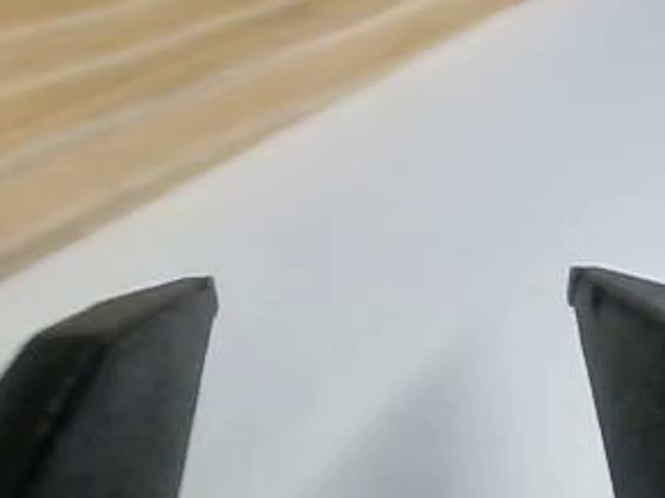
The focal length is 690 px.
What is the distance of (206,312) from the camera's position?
9.6cm

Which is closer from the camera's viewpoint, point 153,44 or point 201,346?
point 201,346

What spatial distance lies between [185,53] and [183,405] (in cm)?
7.4

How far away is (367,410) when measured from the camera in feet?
0.39

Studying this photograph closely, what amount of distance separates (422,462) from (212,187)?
0.07 m

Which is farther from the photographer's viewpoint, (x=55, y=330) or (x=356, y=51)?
(x=356, y=51)

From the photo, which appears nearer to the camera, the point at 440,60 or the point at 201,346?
the point at 201,346

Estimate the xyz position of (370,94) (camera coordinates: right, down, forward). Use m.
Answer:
(0.009, -0.037, 0.163)

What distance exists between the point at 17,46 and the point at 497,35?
115mm

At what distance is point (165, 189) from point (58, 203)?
0.02 meters

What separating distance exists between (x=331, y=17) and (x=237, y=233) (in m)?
0.05

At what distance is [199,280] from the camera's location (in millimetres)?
96

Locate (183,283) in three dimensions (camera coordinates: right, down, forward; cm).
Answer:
(-2.0, 0.4, 9.6)

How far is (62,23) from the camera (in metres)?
0.14

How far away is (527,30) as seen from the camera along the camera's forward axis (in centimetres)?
18.3

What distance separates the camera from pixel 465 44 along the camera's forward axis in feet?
0.58

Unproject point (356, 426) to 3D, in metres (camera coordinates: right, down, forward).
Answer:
(0.004, 0.029, 0.116)

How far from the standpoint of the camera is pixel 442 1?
0.547 feet

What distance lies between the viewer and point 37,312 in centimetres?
12.6

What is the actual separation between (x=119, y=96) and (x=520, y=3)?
119mm

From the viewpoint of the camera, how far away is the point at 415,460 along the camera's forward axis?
11.4 centimetres
